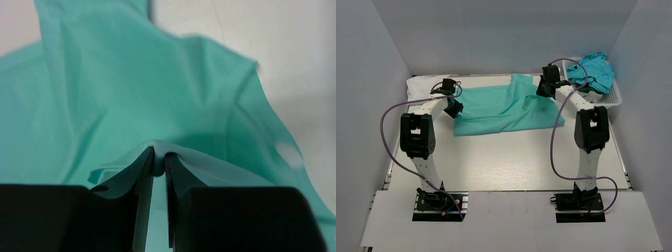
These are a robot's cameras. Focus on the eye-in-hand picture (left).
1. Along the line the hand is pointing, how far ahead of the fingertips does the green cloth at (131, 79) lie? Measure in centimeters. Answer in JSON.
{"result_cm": 12}
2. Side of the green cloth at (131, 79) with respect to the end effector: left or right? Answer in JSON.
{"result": "left"}
